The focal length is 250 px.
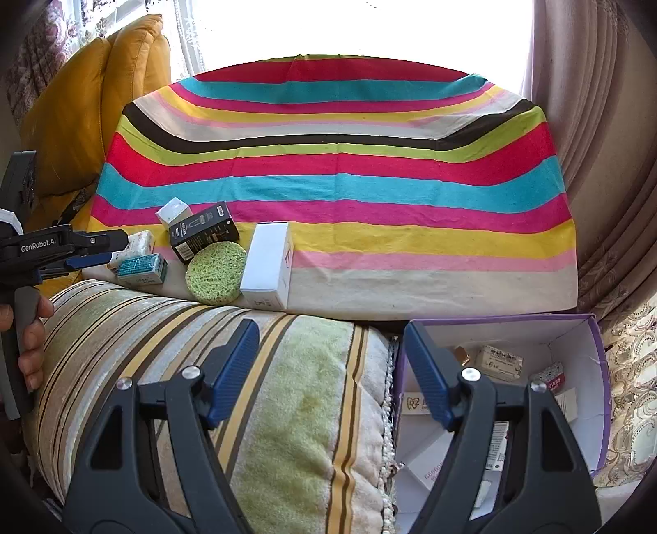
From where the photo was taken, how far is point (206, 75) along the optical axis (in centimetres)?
53.0

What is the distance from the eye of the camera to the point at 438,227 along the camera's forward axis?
0.309 m

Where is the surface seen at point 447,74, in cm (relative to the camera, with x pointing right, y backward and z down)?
(30.8, -49.5, -48.2)

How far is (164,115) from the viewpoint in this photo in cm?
44.1

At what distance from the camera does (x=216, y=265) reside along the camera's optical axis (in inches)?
10.36

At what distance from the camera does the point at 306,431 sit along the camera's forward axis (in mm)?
118

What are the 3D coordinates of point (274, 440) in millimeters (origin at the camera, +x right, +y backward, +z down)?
(-31, -107, 100)

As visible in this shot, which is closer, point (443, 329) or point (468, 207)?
point (443, 329)

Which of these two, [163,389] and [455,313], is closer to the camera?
[163,389]

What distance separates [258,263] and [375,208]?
0.177 m

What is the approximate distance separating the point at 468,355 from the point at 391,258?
0.175 meters

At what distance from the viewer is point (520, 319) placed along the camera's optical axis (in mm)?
224

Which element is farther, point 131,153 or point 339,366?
point 131,153

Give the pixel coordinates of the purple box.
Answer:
(596,362)

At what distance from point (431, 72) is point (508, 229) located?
19.13 inches

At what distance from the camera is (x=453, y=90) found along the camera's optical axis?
0.494 metres

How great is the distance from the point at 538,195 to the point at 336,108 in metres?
0.493

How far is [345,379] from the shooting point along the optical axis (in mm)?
164
